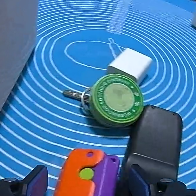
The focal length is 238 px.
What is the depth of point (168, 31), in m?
0.367
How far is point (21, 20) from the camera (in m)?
0.195
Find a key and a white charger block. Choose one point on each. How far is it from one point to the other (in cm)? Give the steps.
Key: at (72, 94), depth ≈ 24.2 cm
White charger block: at (130, 66), depth ≈ 25.0 cm
Offset across the image ≈ 6.9 cm
Depth offset = 25.0 - 24.2 = 0.8 cm
Total distance = sqrt(offset across the image^2 + depth offset^2) = sqrt(6.9^2 + 0.8^2) = 6.9 cm
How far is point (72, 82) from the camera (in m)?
0.257
